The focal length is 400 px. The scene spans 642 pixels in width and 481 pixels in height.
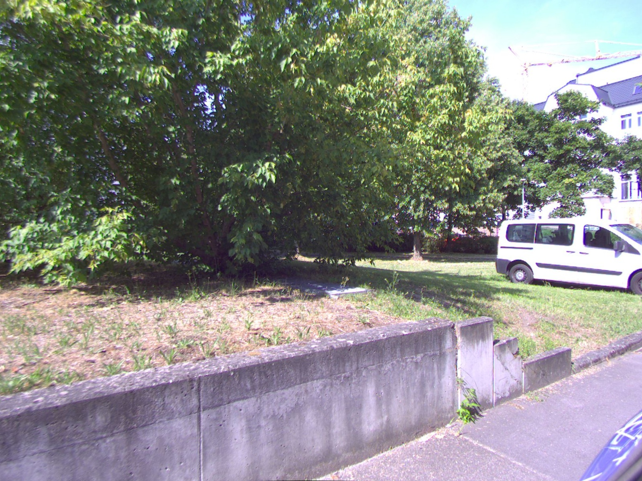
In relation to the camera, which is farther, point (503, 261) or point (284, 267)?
point (503, 261)

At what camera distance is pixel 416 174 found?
6.29 meters

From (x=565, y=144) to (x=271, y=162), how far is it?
26204 millimetres

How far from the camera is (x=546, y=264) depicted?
11.2m

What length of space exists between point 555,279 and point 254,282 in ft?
29.5

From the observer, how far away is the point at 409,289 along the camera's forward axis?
20.5ft

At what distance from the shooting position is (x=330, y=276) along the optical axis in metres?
6.75

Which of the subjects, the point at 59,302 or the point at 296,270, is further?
the point at 296,270

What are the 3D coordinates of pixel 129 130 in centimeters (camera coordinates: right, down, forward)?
(-273, -151, 558)

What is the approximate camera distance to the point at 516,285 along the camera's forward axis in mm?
10153

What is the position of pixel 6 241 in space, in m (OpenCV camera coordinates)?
(-4.27, 0.01, 5.27)

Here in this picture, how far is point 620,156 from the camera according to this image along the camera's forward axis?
74.3ft

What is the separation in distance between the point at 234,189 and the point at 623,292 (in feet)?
30.1

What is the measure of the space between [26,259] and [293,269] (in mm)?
4759

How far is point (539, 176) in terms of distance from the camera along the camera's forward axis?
84.5ft

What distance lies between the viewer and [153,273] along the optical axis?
685 centimetres

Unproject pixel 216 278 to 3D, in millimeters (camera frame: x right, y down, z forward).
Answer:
(-1655, 586, 6277)

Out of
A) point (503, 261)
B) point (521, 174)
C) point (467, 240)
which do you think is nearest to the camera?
point (503, 261)

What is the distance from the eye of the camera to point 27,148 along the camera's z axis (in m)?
5.15

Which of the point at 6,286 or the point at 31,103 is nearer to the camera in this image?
the point at 31,103

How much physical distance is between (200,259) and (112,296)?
184 centimetres

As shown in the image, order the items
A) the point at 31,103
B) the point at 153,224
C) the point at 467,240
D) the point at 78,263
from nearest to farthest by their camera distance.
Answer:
the point at 31,103
the point at 78,263
the point at 153,224
the point at 467,240

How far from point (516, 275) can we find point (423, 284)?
5.79 metres
